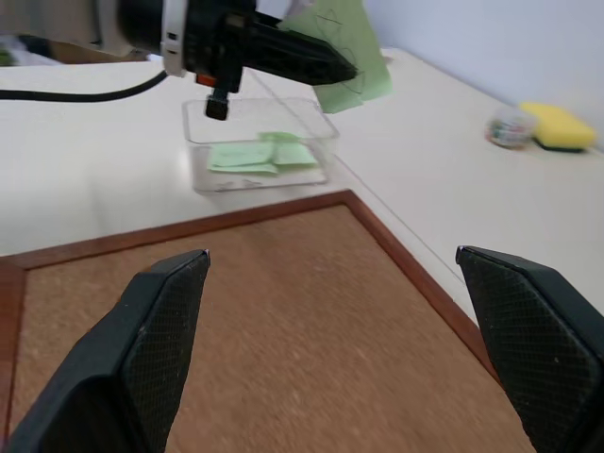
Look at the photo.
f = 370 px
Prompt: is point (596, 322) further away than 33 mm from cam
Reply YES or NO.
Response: YES

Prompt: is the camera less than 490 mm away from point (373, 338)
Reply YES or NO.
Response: YES

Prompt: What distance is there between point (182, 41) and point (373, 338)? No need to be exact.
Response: 213 mm

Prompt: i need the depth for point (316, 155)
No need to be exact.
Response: 433 mm

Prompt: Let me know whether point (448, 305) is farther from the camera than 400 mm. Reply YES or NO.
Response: NO

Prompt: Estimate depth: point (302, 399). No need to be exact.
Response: 204 mm

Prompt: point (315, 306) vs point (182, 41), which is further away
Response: Point (315, 306)

